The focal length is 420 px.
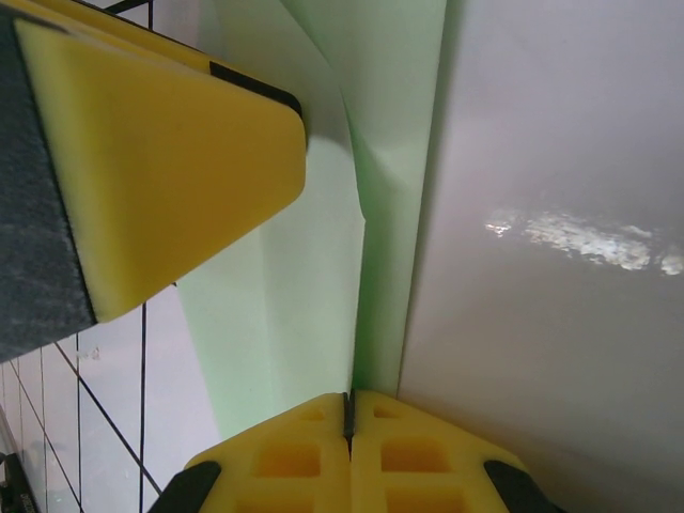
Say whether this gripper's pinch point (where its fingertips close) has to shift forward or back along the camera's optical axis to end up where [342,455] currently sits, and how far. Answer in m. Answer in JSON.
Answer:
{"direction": "back", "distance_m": 0.029}

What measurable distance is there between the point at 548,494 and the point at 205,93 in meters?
0.081

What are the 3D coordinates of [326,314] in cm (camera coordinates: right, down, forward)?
(-0.4, 1.3, 9.9)

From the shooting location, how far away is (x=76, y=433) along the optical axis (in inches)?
11.02

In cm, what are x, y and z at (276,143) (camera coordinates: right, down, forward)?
(-1.1, -1.9, 6.9)

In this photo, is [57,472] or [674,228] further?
[57,472]

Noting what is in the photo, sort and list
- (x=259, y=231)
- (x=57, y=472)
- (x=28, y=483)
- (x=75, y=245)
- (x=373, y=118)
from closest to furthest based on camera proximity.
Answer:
1. (x=75, y=245)
2. (x=373, y=118)
3. (x=259, y=231)
4. (x=57, y=472)
5. (x=28, y=483)

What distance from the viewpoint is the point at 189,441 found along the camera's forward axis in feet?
0.523

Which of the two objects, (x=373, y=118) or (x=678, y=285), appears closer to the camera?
(x=678, y=285)

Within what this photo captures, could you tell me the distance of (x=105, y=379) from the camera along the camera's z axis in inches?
8.90

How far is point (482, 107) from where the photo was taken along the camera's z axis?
0.232 ft

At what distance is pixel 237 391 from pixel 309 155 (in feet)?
0.255

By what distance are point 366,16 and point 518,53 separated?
3.5 cm

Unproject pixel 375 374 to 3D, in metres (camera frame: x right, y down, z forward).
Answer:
(0.007, 0.024, 0.090)

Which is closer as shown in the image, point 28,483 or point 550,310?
point 550,310

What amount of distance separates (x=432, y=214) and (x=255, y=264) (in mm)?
58

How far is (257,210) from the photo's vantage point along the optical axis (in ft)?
0.228

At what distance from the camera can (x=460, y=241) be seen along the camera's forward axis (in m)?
0.076

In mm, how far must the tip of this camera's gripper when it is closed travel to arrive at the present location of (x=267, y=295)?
40

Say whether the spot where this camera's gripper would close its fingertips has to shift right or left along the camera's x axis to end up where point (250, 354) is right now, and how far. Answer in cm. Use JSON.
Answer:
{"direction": "left", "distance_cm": 2.9}

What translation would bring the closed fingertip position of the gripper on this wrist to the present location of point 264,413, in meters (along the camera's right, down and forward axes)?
(-0.025, 0.010, 0.030)

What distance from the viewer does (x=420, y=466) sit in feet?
0.232

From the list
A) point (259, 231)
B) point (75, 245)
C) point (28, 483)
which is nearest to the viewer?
point (75, 245)

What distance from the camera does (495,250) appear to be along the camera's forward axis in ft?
0.234

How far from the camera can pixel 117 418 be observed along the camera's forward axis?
21.7cm

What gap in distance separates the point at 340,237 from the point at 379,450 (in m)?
0.045

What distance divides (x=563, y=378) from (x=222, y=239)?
0.057 metres
